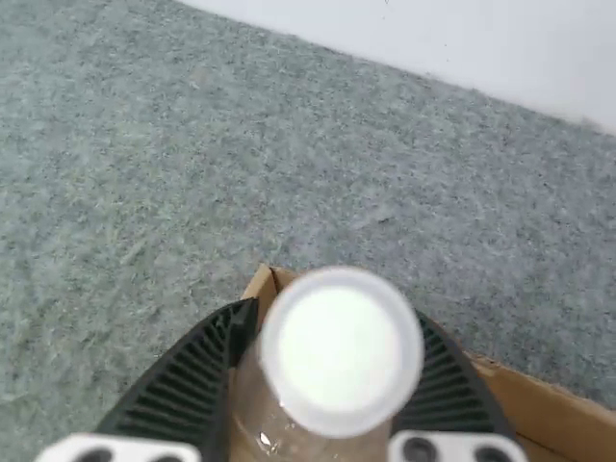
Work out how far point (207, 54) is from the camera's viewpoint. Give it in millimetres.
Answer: Roughly 330 mm from the viewpoint.
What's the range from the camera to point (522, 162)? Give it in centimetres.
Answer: Roughly 30.1 cm.
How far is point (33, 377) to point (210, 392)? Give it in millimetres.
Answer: About 165 mm, straight-line.
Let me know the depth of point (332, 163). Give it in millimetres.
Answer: Around 288 mm.
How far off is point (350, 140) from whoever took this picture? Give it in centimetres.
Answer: Estimated at 29.8 cm.
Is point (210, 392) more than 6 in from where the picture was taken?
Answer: No
